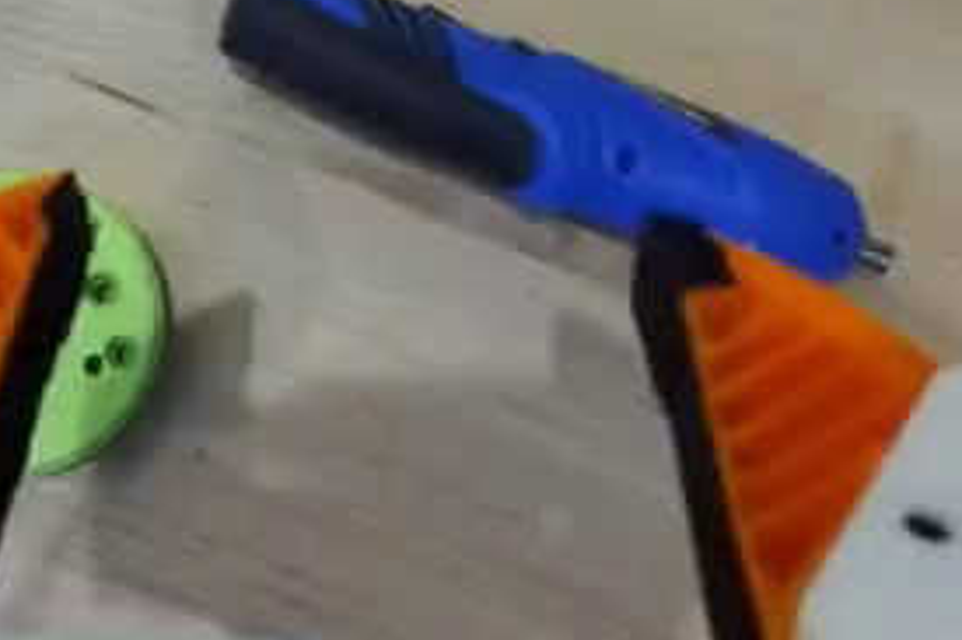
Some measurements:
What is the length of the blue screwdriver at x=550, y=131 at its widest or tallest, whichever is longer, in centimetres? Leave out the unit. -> 22
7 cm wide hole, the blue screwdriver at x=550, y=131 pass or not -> Yep.
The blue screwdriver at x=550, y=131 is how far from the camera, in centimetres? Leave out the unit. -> 36
